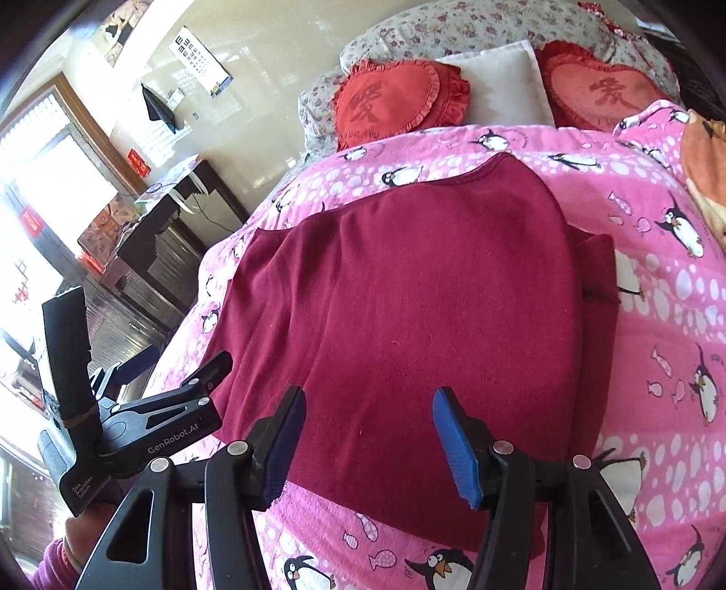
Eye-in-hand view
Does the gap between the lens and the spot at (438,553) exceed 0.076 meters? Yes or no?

Yes.

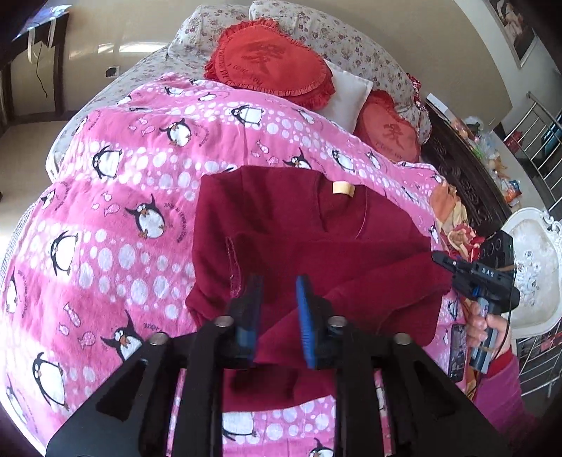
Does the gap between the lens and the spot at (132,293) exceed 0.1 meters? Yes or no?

Yes.

